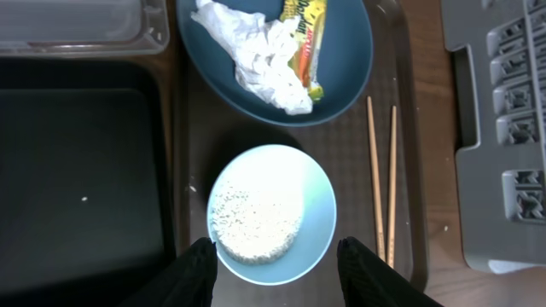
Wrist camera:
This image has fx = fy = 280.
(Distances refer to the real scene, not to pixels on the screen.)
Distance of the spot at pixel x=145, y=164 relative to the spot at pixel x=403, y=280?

9.3 inches

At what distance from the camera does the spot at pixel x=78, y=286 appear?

8.6 inches

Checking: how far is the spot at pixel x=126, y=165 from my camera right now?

9.5 inches

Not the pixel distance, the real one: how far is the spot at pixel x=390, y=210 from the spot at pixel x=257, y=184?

7.1 inches

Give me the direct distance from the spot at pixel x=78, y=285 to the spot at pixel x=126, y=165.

4.0 inches

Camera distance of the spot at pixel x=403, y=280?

2.5 inches

